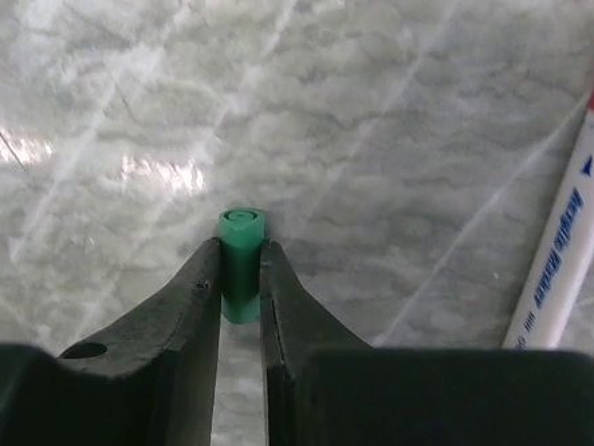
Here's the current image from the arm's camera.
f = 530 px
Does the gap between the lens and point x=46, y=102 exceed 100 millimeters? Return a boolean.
True

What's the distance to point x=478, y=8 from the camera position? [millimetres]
130 millimeters.

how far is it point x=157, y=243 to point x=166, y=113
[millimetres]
38 millimeters.

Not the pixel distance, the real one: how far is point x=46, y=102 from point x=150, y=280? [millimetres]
59 millimeters.

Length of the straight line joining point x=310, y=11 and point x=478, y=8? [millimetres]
41 millimeters.

